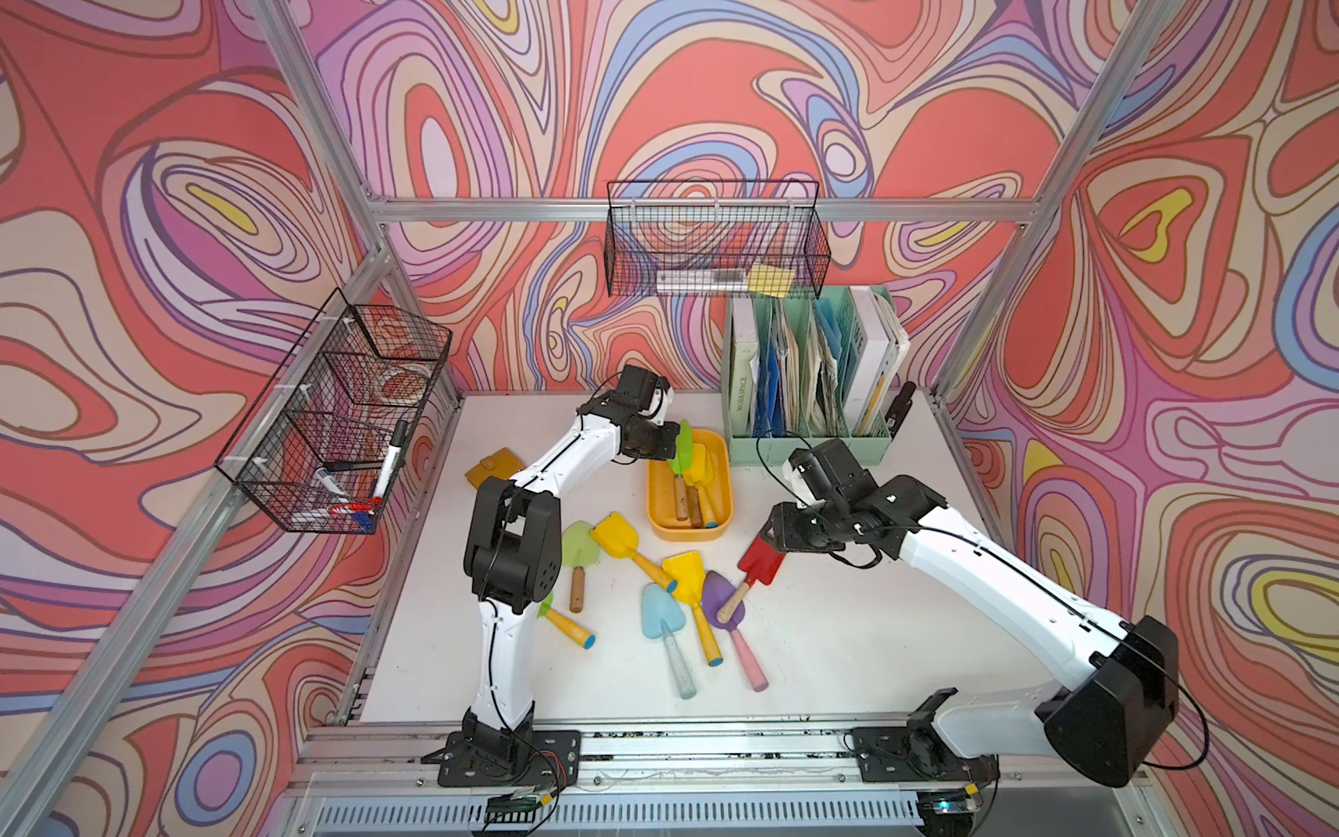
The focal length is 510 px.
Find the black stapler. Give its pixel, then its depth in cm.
(902, 404), 117.1 cm
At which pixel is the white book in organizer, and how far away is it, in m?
(879, 365), 0.987 m
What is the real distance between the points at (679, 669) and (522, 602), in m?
0.35
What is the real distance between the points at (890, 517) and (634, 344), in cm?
77.0
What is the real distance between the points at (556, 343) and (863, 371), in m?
0.67
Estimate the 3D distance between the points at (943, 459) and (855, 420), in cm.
21.1
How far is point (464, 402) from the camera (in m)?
1.23
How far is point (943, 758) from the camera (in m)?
0.65
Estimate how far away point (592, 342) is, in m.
1.16
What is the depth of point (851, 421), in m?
1.10
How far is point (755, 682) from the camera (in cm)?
79.1
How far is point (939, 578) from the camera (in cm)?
52.0
